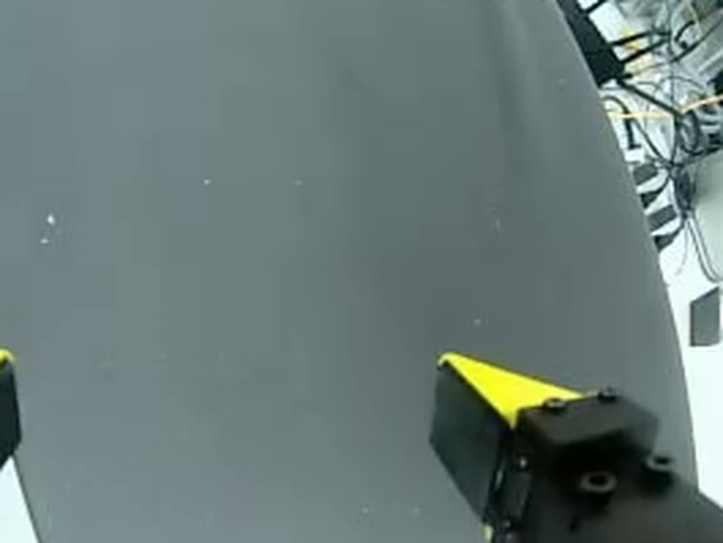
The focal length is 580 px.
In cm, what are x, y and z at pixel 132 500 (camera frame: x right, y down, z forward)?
(-12.4, 14.0, 30.2)

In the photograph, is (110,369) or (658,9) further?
(658,9)

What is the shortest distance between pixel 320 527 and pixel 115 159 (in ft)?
0.82

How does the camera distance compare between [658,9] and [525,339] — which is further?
[658,9]

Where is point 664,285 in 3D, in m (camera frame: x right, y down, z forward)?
(0.193, 0.017, 0.329)

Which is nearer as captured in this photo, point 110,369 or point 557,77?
point 110,369

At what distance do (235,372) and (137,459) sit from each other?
0.08 metres

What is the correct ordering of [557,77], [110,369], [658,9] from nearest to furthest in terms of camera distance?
[110,369]
[557,77]
[658,9]

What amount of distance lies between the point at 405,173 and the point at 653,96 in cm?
86.9

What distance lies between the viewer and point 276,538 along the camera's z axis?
30.5 cm

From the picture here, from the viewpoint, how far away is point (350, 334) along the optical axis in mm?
316

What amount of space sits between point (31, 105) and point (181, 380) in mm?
204

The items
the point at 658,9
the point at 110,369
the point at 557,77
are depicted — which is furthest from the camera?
the point at 658,9

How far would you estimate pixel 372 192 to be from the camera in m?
0.32

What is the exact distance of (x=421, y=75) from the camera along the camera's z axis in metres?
0.33

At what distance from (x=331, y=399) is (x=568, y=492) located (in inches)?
9.76

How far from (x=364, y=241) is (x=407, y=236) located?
2.5 centimetres

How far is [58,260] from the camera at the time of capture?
0.31 meters

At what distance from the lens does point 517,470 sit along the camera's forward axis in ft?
0.27

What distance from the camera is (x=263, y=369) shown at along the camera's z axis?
12.30 inches

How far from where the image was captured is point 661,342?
1.067ft

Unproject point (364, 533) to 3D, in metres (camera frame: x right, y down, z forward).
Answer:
(0.009, 0.150, 0.308)

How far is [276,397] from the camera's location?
0.31 meters
